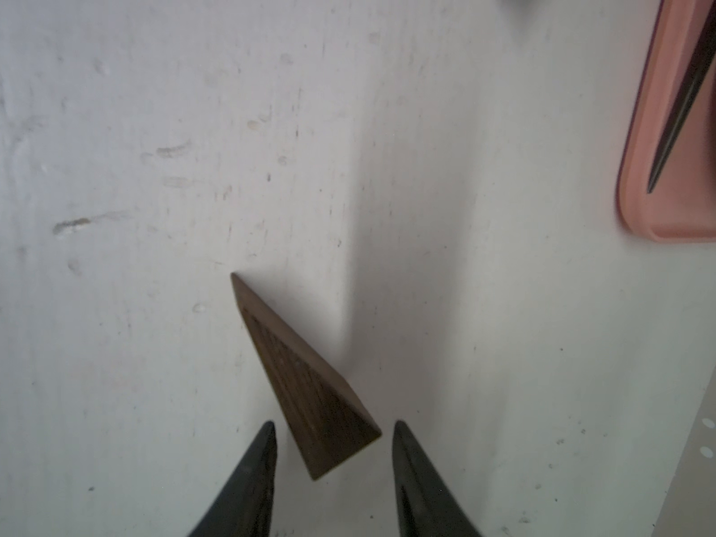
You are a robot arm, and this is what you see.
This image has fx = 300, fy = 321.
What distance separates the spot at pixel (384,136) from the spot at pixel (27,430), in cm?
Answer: 13.9
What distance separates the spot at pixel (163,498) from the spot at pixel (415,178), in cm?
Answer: 14.2
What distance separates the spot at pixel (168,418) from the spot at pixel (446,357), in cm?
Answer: 11.8
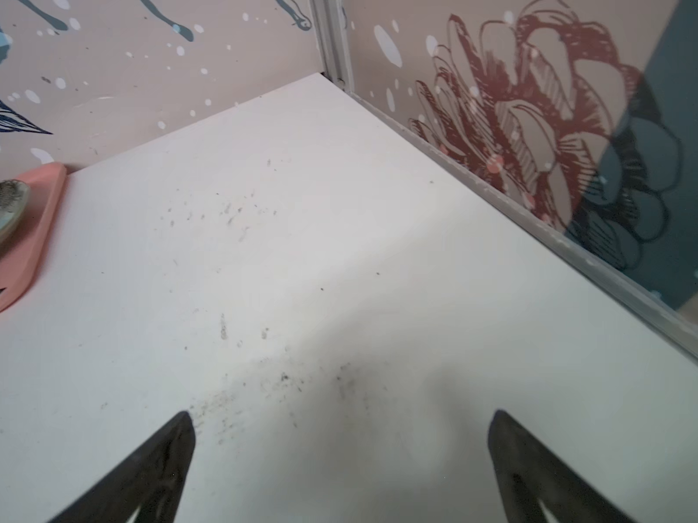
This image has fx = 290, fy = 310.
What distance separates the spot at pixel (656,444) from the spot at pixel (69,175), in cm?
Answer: 62.5
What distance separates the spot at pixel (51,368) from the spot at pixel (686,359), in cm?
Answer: 38.9
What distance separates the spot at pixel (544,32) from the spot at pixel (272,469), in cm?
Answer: 30.9
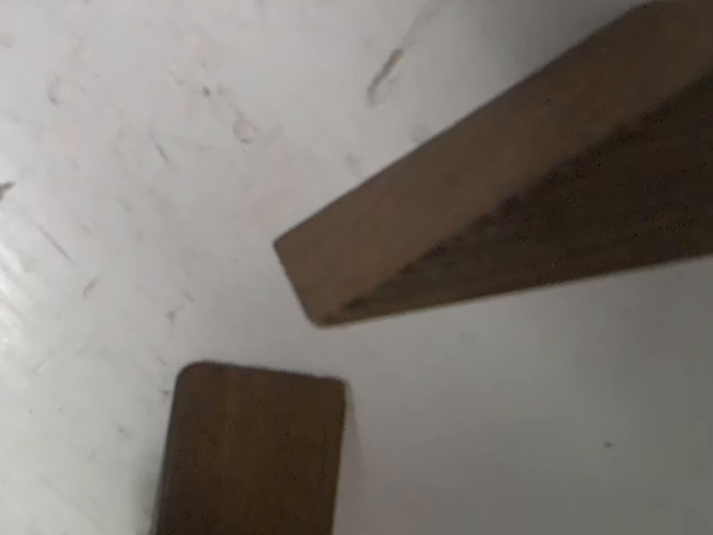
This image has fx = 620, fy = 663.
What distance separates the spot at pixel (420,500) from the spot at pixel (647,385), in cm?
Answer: 4.5
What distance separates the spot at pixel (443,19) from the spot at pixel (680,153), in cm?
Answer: 3.5
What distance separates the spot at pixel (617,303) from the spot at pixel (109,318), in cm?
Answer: 8.6
